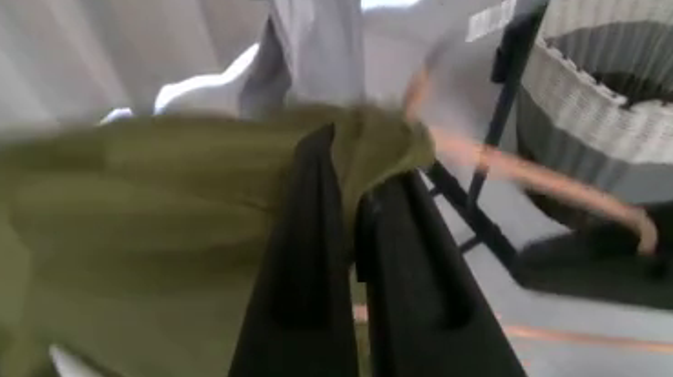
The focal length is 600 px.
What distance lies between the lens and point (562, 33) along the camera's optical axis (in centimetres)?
117.8

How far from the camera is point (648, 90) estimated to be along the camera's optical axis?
1.298 m

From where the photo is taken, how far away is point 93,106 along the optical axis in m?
1.419

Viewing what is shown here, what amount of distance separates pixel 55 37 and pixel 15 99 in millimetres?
189

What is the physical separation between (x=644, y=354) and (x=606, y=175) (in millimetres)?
369

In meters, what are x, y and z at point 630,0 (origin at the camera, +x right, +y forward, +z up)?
(0.544, 1.122, 0.350)

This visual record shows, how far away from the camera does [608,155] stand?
103.8cm

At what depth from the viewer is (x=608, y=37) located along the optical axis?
47.31 inches

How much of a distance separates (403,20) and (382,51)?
0.140 m

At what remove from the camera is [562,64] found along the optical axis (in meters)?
0.970

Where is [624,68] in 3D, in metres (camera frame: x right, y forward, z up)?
(0.606, 1.281, 0.255)

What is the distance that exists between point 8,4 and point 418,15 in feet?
3.444

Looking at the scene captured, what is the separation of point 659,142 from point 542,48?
0.236 meters

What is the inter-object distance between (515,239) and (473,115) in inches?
13.23

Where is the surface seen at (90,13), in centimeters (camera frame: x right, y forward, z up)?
(-52.4, 121.4, 37.4)

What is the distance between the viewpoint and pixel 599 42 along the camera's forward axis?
1.215 m

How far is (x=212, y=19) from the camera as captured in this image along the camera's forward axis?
1410 mm

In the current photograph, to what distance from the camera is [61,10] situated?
1173 mm
